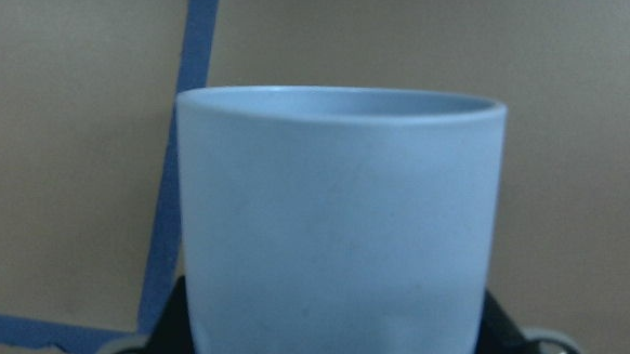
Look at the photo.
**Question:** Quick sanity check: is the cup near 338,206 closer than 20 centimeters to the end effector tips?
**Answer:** yes

